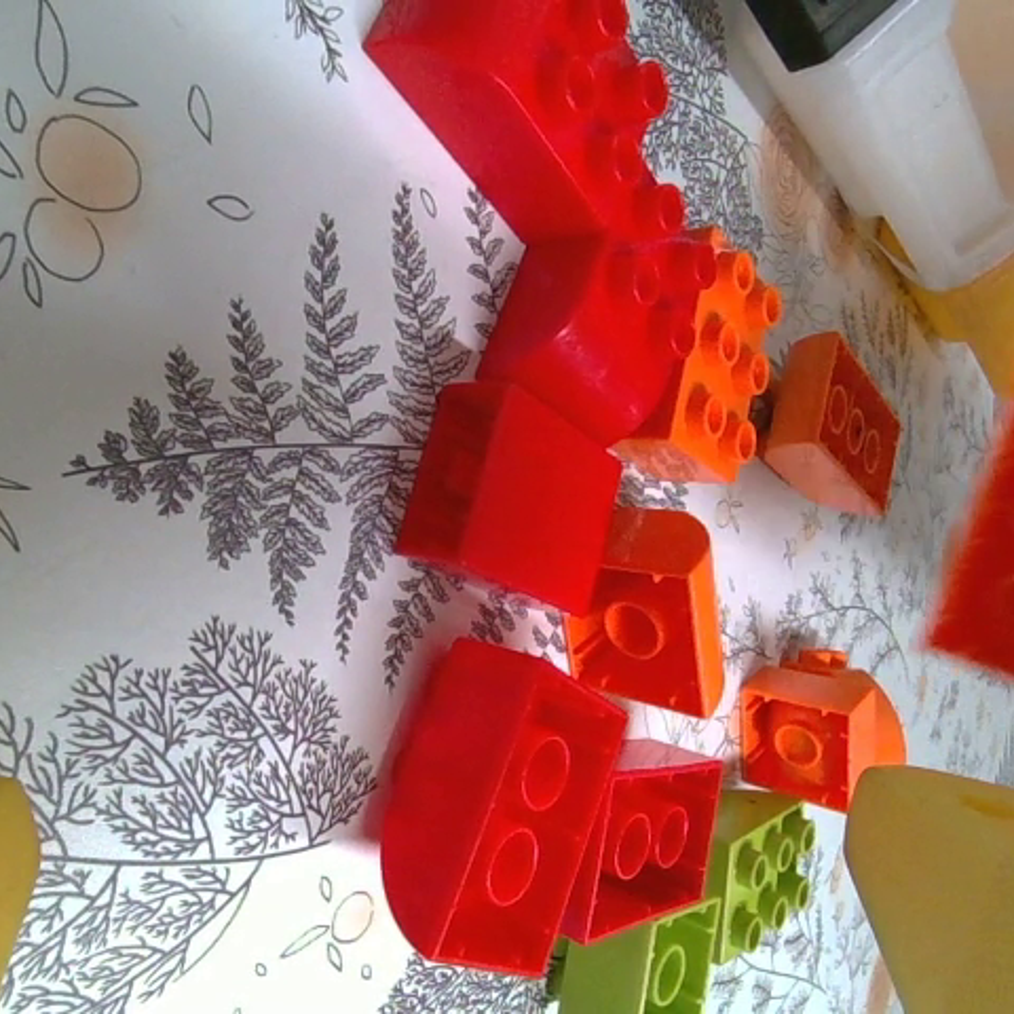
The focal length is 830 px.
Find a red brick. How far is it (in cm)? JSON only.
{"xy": [503, 827], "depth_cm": 13.4}
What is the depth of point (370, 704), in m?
0.139
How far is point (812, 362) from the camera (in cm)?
22.8
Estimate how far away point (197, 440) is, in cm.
11.2
